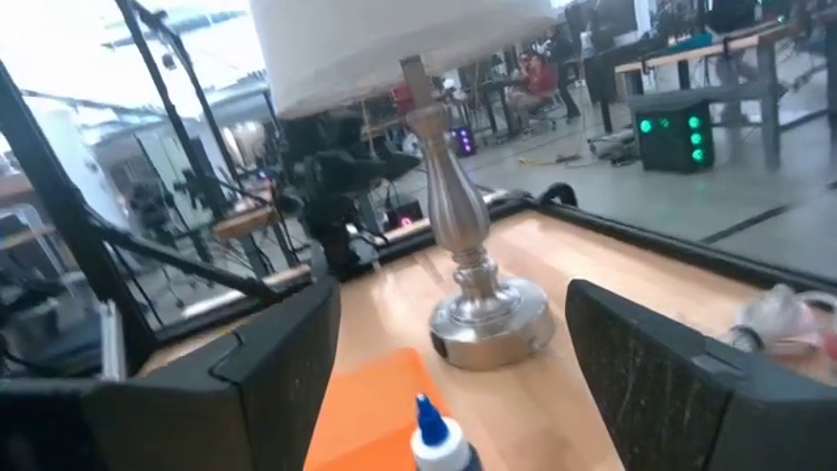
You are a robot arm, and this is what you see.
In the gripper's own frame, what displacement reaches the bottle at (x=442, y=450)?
Right by 0.1 centimeters, down by 11.5 centimeters and forward by 6.1 centimeters.
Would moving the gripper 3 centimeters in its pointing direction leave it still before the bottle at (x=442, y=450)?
Yes.
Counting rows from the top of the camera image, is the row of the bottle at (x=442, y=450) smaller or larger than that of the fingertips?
Larger.
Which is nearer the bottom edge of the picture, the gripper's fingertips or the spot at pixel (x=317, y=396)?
The spot at pixel (x=317, y=396).
